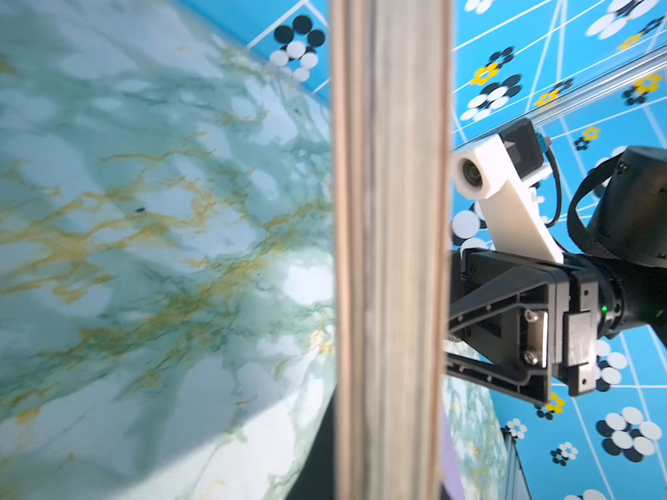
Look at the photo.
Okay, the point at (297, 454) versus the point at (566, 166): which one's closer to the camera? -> point at (297, 454)
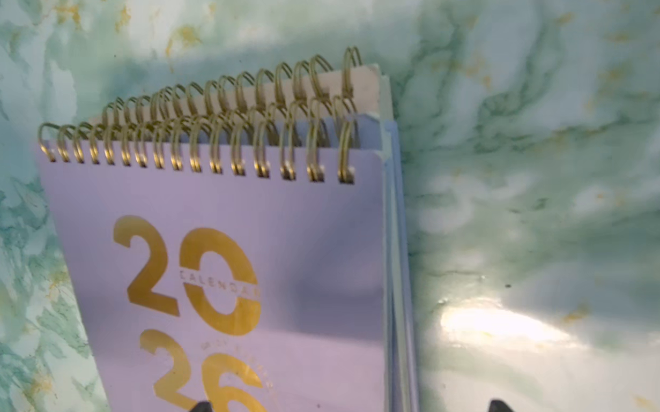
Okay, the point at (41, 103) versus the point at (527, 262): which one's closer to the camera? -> point at (527, 262)
